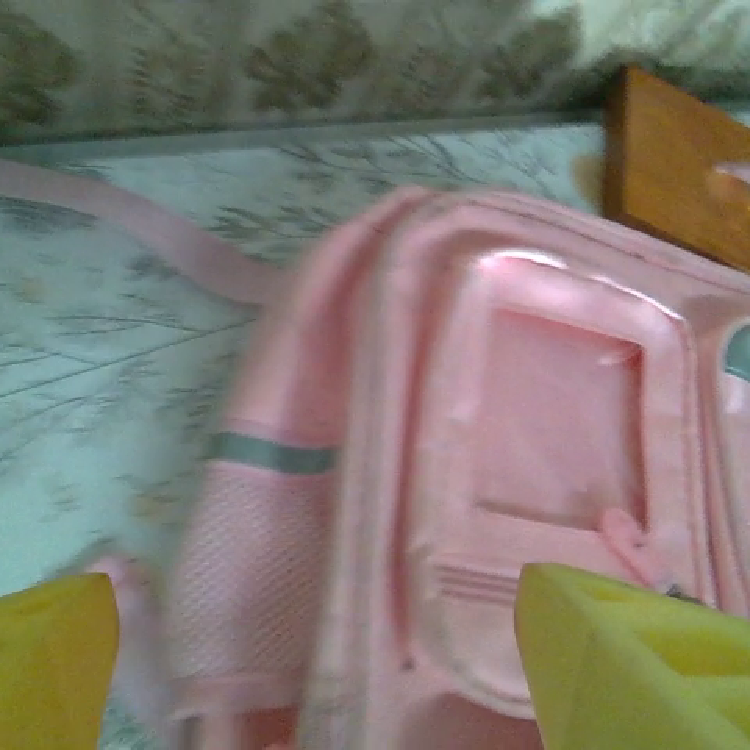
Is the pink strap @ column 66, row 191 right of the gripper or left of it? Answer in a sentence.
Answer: The pink strap @ column 66, row 191 is positioned to the gripper's left.
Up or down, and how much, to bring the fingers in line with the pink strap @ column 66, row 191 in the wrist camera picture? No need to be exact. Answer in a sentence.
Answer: To line the gripper up with the pink strap @ column 66, row 191 in its own frame, it must move 3 cm up.
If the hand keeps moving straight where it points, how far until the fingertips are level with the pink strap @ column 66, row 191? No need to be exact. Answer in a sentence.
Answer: The forward distance from the fingertips along the approach axis to the pink strap @ column 66, row 191 is 19 cm.
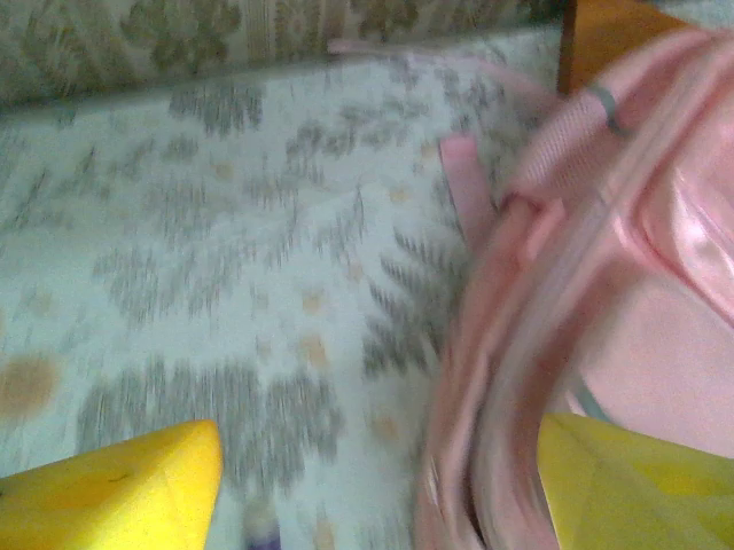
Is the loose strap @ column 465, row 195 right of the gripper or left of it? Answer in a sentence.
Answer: The loose strap @ column 465, row 195 is positioned to the gripper's right.
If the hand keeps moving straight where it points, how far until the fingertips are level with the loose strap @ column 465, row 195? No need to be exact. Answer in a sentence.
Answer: The forward distance from the fingertips along the approach axis to the loose strap @ column 465, row 195 is 22 cm.
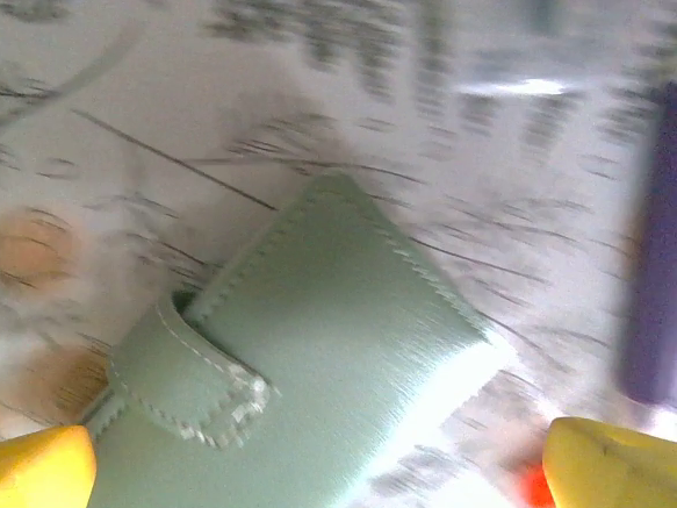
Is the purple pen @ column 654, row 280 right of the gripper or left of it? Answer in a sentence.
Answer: The purple pen @ column 654, row 280 is positioned to the gripper's right.
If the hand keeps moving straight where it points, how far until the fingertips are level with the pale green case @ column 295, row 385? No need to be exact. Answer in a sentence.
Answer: The forward distance from the fingertips along the approach axis to the pale green case @ column 295, row 385 is 2 cm.
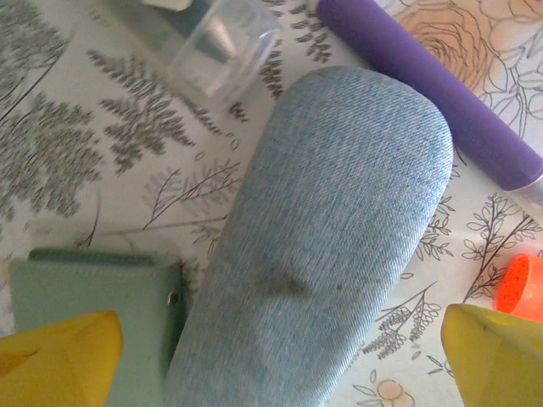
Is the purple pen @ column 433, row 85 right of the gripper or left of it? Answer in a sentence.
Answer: The purple pen @ column 433, row 85 is positioned to the gripper's right.
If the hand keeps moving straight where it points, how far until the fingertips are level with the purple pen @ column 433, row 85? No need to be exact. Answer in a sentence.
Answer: The forward distance from the fingertips along the approach axis to the purple pen @ column 433, row 85 is 5 cm.
